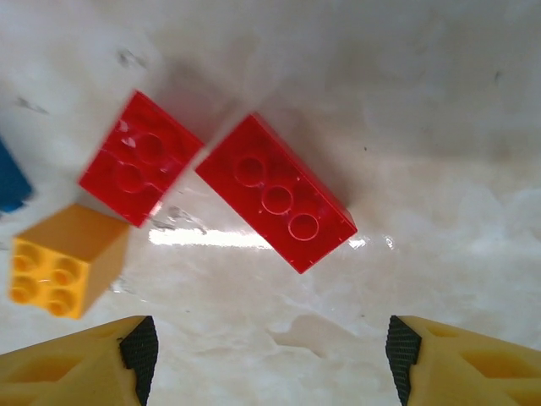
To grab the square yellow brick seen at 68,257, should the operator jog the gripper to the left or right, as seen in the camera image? left
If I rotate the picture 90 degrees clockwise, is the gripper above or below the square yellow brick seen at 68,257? below
